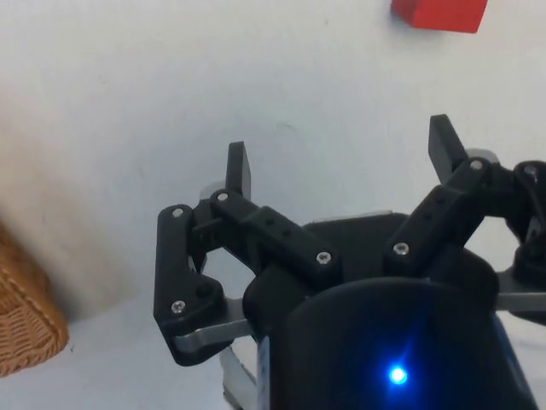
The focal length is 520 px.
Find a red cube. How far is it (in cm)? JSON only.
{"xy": [441, 14], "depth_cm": 35.5}
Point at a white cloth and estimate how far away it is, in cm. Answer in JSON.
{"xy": [154, 85], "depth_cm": 40.8}
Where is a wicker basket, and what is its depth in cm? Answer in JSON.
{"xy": [26, 320], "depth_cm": 49.8}
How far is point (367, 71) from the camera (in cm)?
42.4
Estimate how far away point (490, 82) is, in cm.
44.4
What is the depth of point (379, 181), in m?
0.488
